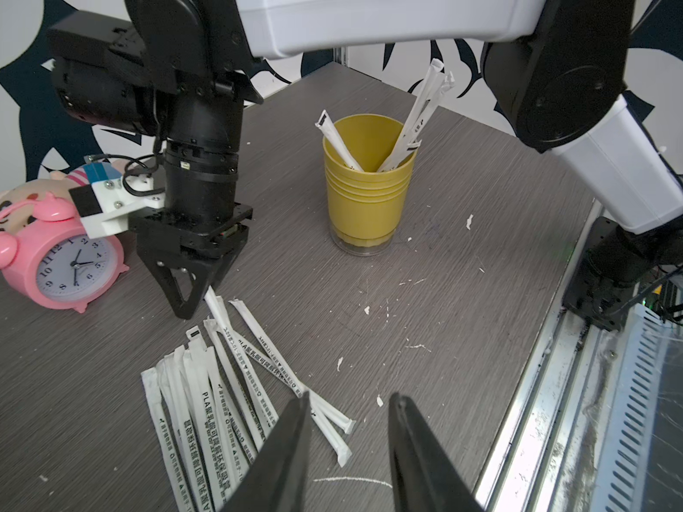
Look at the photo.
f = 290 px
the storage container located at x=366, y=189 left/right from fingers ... 25 mm right
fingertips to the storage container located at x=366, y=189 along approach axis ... 273 mm
